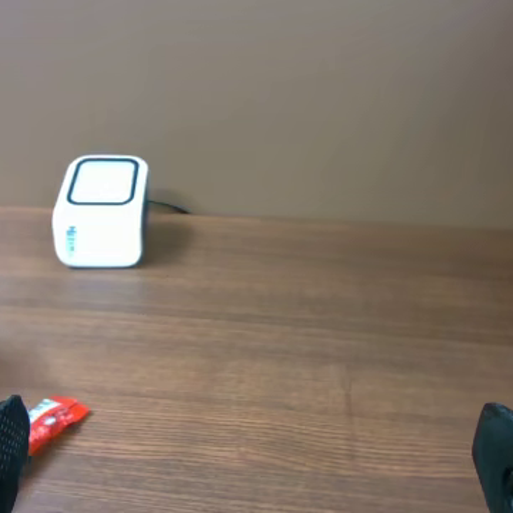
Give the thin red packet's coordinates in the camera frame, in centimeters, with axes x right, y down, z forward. (-12.8, 10.5, 30.6)
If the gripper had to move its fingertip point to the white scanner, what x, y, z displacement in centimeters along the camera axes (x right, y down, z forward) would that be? (-15.7, -8.3, 38.4)
